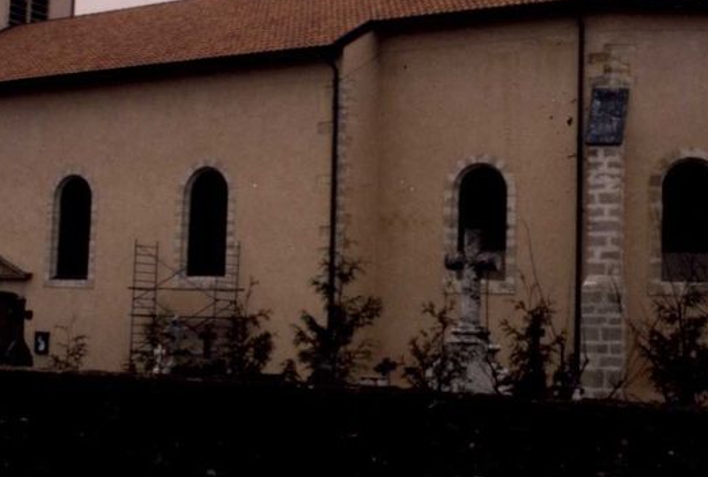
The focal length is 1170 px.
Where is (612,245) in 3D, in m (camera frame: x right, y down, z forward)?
(4.44, 0.11, 20.15)

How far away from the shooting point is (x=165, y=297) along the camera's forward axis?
80.1 ft

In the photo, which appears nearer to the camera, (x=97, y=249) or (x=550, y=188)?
(x=550, y=188)

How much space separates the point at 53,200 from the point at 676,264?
13757mm

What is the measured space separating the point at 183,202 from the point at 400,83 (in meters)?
5.21

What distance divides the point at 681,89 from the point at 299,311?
8.20 m

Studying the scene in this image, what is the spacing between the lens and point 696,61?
68.0 feet

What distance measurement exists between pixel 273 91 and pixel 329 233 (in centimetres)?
331

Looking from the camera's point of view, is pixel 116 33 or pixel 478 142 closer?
pixel 478 142

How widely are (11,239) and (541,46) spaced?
42.9ft

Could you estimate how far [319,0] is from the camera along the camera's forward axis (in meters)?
26.3

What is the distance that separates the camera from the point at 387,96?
23.5 meters

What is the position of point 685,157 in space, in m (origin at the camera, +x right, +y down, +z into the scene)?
(5.84, -1.43, 20.55)

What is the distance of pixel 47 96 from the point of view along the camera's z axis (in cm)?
2688

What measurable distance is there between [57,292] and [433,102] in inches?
374

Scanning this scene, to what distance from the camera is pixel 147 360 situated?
23580mm

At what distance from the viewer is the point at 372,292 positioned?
2298cm

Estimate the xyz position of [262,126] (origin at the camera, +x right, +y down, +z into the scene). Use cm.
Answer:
(-184, -226, 2364)

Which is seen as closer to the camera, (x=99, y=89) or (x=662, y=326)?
(x=662, y=326)

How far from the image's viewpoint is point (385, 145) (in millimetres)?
23364

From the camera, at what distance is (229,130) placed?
2411 cm
